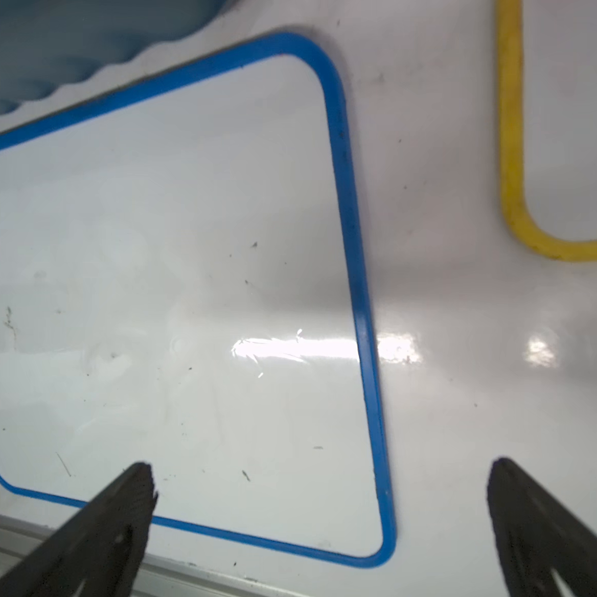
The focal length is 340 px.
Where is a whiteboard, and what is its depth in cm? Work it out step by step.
Location: (155, 291)
Endpoints: (89, 100), (257, 545)
Apparent size = √((257 - 89)² + (545 - 100)²) = 476 px
Physical size ≈ 22.3 cm
Distance = focal length · physical size / apparent size = 340 · 22.3 / 476 = 15.9 cm
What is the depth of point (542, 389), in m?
0.12
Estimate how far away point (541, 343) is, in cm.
12.0
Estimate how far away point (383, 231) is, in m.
0.13
